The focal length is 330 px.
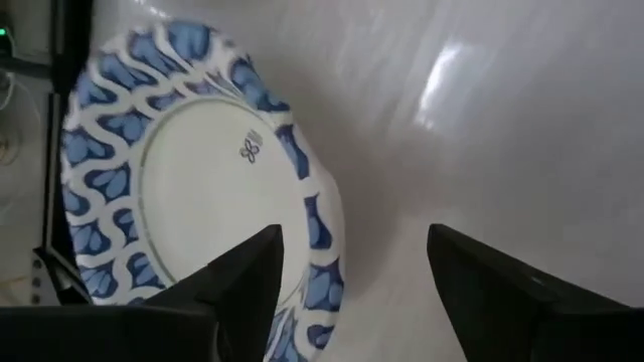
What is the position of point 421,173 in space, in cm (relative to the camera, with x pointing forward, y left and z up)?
(14.3, -4.2, 0.4)

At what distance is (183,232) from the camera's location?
21.5cm

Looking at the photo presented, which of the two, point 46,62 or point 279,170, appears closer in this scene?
point 279,170

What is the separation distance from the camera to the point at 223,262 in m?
0.077

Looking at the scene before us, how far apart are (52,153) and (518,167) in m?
0.335

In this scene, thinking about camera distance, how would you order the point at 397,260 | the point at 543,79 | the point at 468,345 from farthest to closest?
1. the point at 397,260
2. the point at 543,79
3. the point at 468,345

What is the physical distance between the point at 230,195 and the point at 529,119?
6.08 inches

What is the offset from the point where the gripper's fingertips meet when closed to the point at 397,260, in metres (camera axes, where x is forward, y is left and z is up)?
(0.042, -0.024, -0.017)

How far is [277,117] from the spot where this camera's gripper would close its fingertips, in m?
0.050

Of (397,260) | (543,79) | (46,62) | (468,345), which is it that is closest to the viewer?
(468,345)

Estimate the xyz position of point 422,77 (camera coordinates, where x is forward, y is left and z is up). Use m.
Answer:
(0.139, -0.041, 0.045)

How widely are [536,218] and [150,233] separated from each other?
22.2 cm

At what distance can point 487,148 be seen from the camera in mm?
129

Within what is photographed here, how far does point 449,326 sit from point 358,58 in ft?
0.419

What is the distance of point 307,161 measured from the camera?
108 mm

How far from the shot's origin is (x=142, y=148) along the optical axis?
0.676 ft

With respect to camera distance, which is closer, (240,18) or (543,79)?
(543,79)

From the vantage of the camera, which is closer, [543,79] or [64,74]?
[543,79]

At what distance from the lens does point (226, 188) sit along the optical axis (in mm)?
194

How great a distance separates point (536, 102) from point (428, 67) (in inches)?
1.71

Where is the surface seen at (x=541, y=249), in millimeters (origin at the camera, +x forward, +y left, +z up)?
(124, -83, -26)

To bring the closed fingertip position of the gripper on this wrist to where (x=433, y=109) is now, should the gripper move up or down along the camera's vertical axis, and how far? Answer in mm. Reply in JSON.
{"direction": "up", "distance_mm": 51}

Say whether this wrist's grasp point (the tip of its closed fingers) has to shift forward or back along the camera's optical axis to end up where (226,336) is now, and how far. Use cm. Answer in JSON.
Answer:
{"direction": "back", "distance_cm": 4.6}

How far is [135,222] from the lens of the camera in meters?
0.215

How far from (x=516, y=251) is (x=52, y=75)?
314 millimetres

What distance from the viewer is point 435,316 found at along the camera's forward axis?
14.7cm

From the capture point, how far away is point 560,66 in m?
0.115
